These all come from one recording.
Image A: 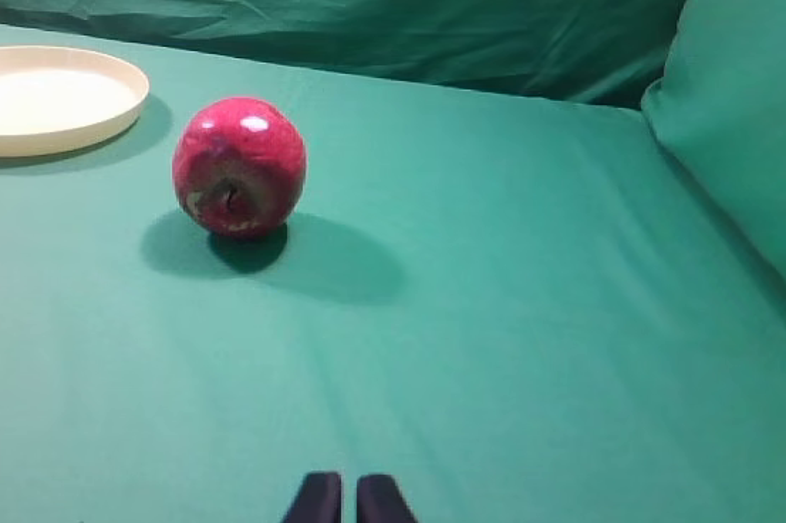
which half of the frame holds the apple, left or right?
left
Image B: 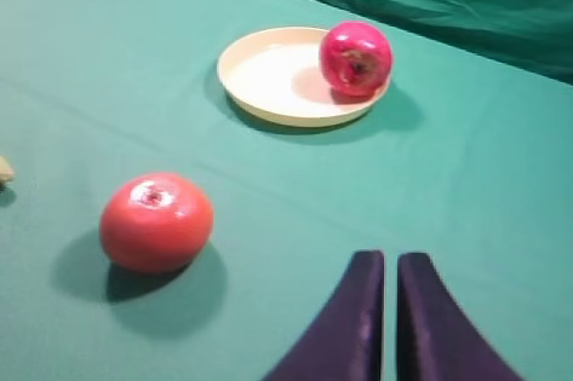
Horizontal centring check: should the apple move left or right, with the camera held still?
right
